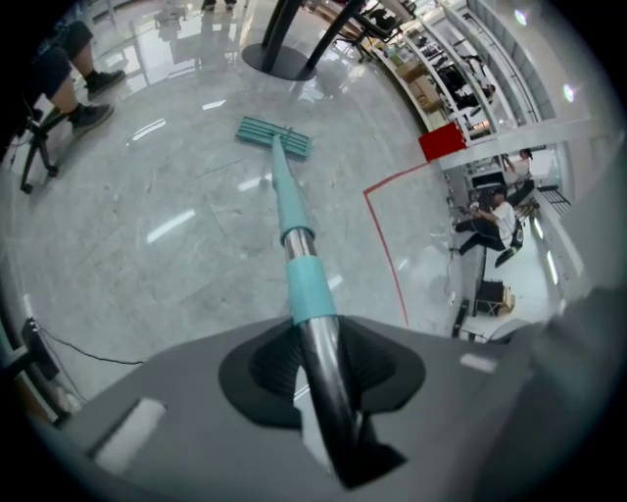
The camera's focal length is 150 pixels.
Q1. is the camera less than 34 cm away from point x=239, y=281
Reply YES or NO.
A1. NO.

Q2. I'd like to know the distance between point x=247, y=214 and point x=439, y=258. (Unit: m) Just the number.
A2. 2.038

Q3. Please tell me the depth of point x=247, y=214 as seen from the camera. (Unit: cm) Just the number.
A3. 55.1

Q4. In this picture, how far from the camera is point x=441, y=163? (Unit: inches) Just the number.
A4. 69.6

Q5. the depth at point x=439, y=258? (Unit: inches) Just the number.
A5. 58.2

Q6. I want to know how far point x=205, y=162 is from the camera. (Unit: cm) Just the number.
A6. 46.3

